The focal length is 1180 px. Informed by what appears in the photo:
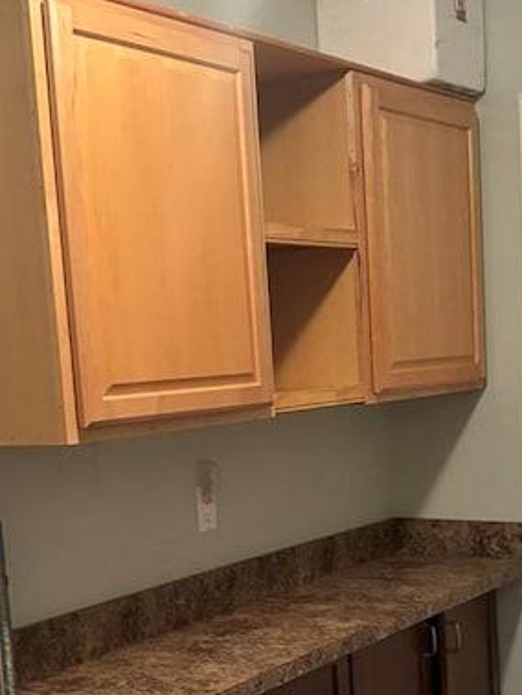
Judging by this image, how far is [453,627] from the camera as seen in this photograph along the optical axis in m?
2.99

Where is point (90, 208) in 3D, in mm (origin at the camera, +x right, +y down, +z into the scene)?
(-297, -239, 2101)

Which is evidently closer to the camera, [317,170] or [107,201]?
[107,201]

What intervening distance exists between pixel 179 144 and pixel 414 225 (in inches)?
35.8

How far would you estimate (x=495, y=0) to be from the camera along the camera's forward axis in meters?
3.27

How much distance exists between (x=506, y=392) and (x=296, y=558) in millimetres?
760

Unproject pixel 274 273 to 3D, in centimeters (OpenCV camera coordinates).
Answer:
(3, -18, 297)

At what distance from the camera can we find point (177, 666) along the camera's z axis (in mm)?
2338

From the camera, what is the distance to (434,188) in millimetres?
3112

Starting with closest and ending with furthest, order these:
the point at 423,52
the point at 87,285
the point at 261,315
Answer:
the point at 87,285 → the point at 261,315 → the point at 423,52

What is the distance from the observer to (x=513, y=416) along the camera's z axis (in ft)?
10.7

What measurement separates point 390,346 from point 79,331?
1066 mm

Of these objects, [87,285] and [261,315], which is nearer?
[87,285]

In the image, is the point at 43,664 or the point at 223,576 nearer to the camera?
the point at 43,664

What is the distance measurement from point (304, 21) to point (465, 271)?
78 centimetres

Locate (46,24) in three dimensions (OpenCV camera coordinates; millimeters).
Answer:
(-357, -534, 2046)

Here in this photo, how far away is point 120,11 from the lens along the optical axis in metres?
2.19

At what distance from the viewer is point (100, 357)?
209 cm

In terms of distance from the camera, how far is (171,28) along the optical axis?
7.54 ft

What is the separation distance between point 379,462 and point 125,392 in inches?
57.7

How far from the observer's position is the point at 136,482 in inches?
103

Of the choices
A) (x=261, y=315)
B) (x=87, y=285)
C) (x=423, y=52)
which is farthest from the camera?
(x=423, y=52)

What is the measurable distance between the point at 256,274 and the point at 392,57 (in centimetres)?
97
